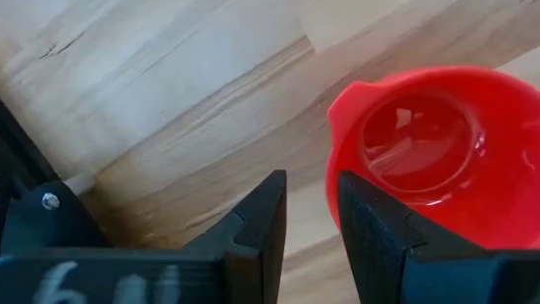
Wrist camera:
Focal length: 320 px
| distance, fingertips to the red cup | 7.0 cm |
